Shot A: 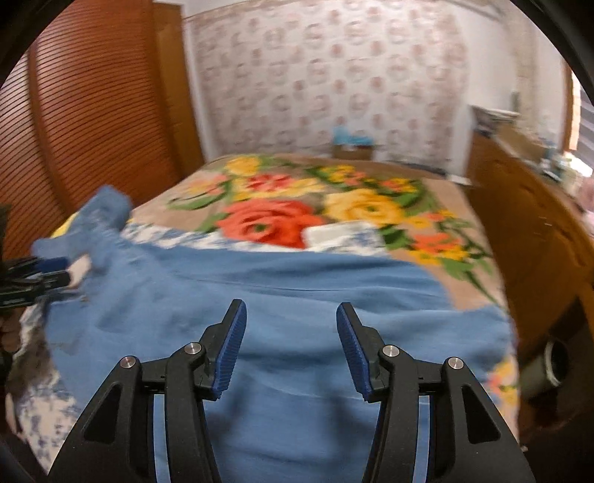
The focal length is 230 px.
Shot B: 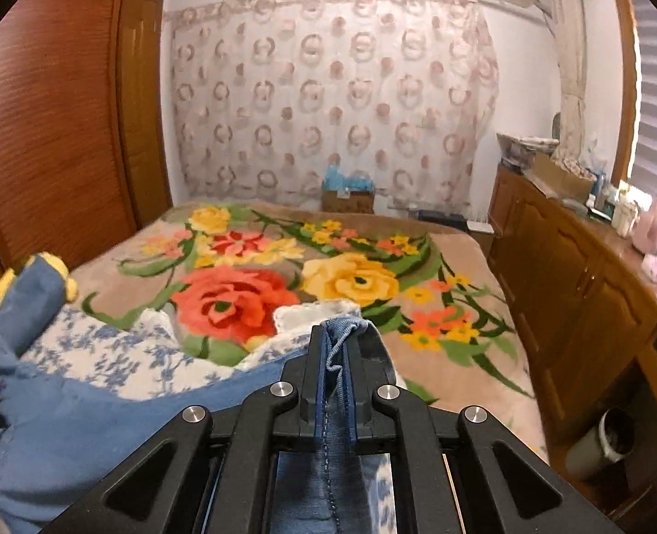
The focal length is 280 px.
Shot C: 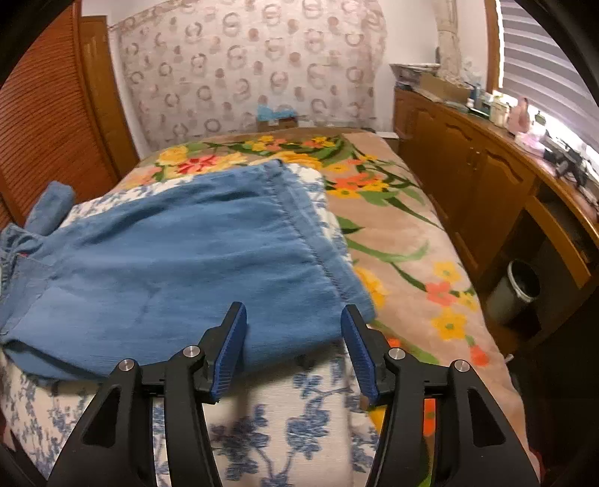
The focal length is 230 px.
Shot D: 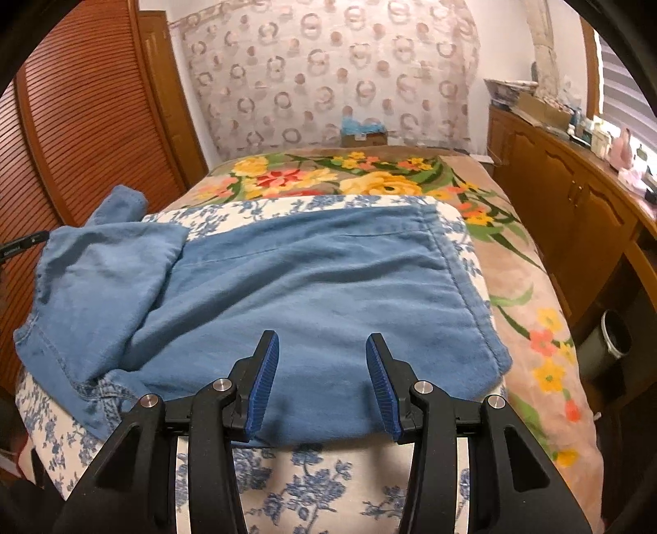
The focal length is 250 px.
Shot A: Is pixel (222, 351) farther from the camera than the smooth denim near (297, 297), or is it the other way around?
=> smooth denim near (297, 297)
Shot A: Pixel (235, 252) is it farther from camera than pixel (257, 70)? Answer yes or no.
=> no
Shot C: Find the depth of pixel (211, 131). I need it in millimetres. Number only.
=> 1806
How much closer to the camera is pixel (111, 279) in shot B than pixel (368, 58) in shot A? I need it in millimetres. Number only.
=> 472
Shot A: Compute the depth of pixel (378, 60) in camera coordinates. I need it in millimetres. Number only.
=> 1202
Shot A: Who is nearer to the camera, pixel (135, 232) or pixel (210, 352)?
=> pixel (210, 352)
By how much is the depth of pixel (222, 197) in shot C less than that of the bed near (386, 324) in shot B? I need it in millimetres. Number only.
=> 499
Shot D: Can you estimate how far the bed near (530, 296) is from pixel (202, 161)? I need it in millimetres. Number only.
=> 2518
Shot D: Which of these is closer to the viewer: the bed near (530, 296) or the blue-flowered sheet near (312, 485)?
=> blue-flowered sheet
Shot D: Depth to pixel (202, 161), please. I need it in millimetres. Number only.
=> 2036
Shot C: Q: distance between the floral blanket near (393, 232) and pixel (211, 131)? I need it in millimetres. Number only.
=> 1883
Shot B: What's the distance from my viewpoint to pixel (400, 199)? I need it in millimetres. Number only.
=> 1846
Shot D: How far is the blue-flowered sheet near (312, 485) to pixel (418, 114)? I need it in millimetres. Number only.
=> 2052
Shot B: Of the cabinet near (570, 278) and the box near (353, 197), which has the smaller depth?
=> cabinet
